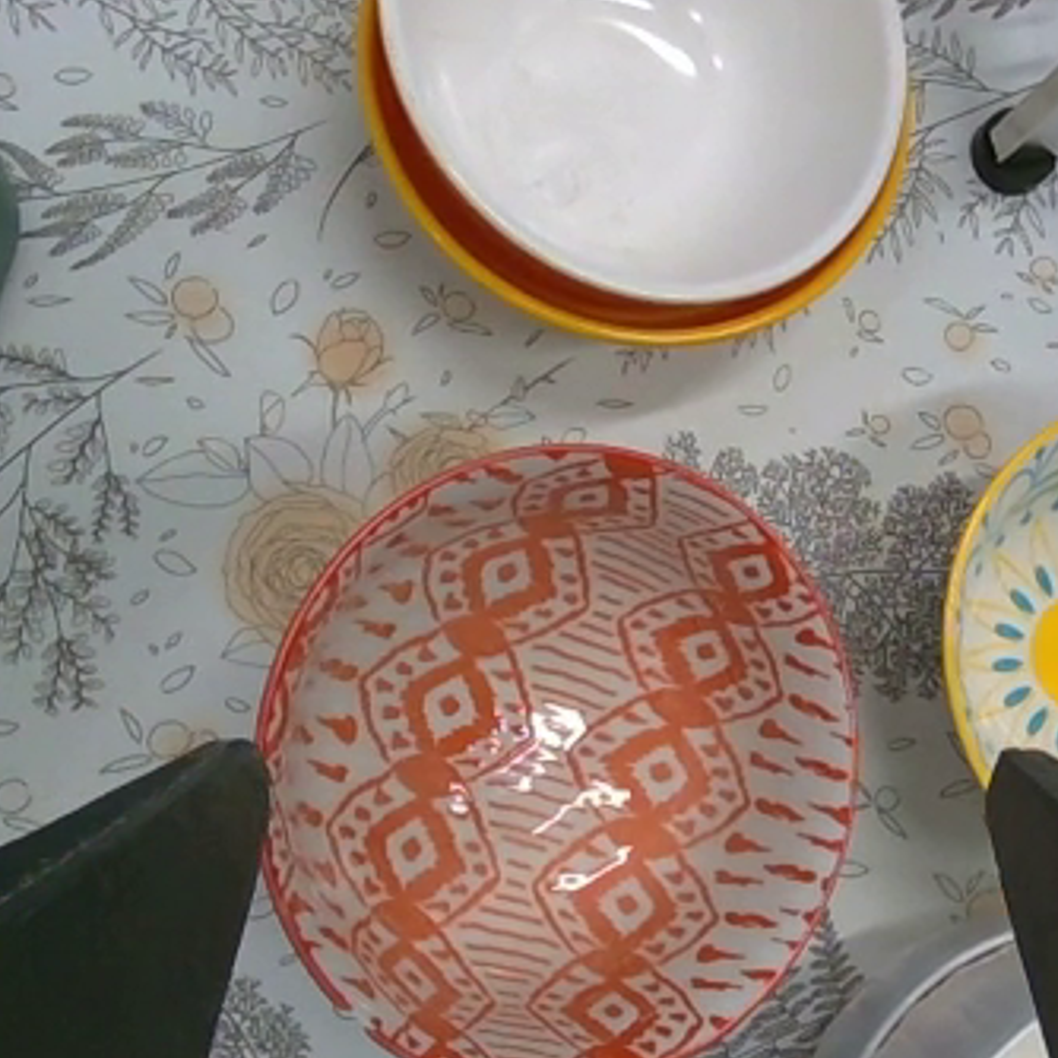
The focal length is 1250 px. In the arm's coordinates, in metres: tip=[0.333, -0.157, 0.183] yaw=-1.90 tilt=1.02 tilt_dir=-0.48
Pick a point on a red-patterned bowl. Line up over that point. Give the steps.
Red-patterned bowl: pixel (559, 739)
Going straight down, the gripper lands at: (502, 773)
Error right in the image ~ 0.013 m
Error up in the image ~ 0.008 m
Image right, in the arm's axes = (cos(yaw), sin(yaw)) = (cos(-1.90), sin(-1.90)) = (-0.323, -0.946)
Image up, in the arm's axes = (-sin(yaw), cos(yaw)) = (0.946, -0.323)
Move = error right * image right + error up * image up = 0.013 * (-0.323, -0.946) + 0.008 * (0.946, -0.323) = (0.003, -0.015) m
Target = tip + move = (0.333, -0.157) + (0.003, -0.015) = (0.336, -0.172) m
Length of the move = sqrt(0.003**2 + (-0.015)**2) = 0.015 m
Lined up already (within 0.02 m)? 0.015 < 0.02, so yes
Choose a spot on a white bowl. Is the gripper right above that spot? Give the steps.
White bowl: pixel (644, 42)
Going straight down, the gripper lands at: (502, 773)
Error right in the image ~ 0.033 m
Error up in the image ~ 0.177 m
Image right, in the arm's axes = (cos(yaw), sin(yaw)) = (cos(-1.90), sin(-1.90)) = (-0.323, -0.946)
Image up, in the arm's axes = (-sin(yaw), cos(yaw)) = (0.946, -0.323)
Move = error right * image right + error up * image up = 0.033 * (-0.323, -0.946) + 0.177 * (0.946, -0.323) = (0.157, -0.088) m
Target = tip + move = (0.333, -0.157) + (0.157, -0.088) = (0.490, -0.245) m
Length of the move = sqrt(0.157**2 + (-0.088)**2) = 0.180 m
Lined up (within 0.02 m)? 0.180 >= 0.02, so no
